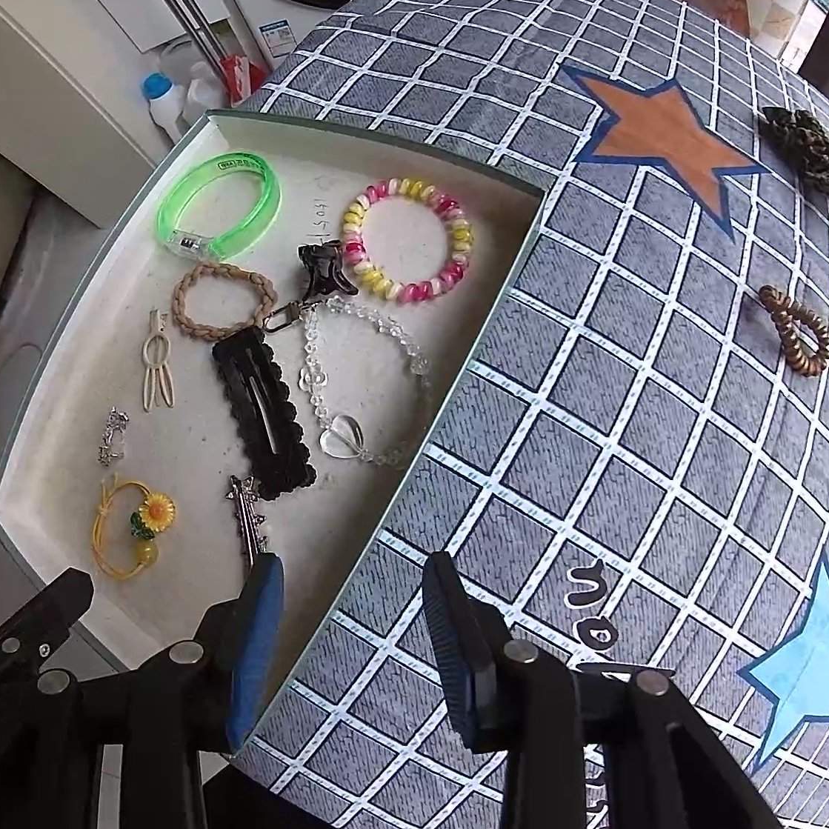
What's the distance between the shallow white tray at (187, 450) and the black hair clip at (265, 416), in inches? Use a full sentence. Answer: From the shallow white tray at (187, 450) to the black hair clip at (265, 416) it is 2 inches.
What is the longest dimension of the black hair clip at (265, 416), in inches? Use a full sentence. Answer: The true length of the black hair clip at (265, 416), not its pixel size, is 3 inches.
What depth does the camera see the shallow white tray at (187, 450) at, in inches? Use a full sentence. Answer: Looking through the camera, the shallow white tray at (187, 450) is about 9 inches away.
